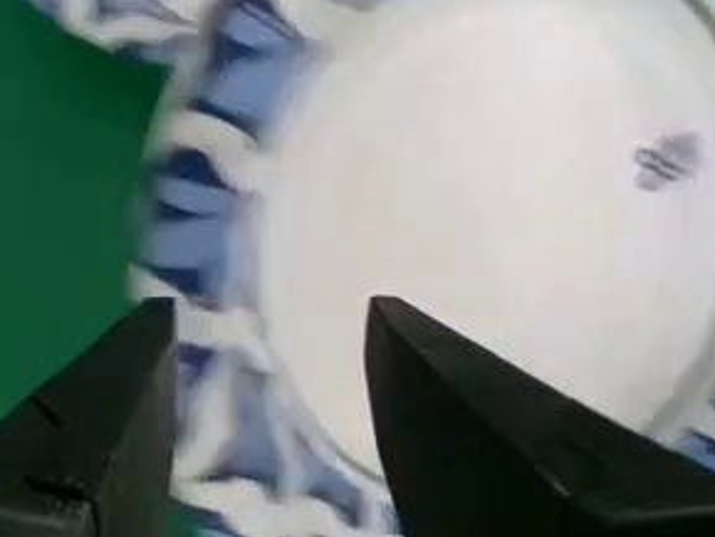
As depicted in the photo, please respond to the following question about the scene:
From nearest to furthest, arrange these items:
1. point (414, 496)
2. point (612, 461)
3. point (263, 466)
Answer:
point (612, 461), point (414, 496), point (263, 466)

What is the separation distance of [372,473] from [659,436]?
7.5 centimetres

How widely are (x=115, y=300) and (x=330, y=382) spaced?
63 mm

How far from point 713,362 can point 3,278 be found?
18.0 centimetres

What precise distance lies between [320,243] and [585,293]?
70mm

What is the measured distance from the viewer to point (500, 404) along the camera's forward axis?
7.9 cm

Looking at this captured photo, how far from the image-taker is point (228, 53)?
0.389 feet

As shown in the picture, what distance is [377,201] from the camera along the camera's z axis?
0.186 m

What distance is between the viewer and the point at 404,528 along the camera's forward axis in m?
0.097

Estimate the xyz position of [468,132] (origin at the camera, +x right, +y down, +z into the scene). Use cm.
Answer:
(2.5, -3.1, 19.1)

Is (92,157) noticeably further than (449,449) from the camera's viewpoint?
Yes

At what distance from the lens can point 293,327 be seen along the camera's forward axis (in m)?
0.180

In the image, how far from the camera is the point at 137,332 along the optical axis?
0.090m

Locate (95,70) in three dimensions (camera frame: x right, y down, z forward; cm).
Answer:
(-7.3, -5.5, 21.4)

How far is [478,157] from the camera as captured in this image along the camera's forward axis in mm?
193

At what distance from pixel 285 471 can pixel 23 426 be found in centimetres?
9.4

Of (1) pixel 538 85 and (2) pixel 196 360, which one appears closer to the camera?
(2) pixel 196 360

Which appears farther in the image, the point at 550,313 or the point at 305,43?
the point at 550,313

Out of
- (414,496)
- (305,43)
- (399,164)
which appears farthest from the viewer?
(399,164)

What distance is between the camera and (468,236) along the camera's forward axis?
197mm

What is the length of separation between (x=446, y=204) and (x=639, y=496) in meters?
0.131

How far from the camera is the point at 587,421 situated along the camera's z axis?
7.8cm

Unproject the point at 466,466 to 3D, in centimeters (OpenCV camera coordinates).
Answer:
(1.0, 1.9, 8.2)
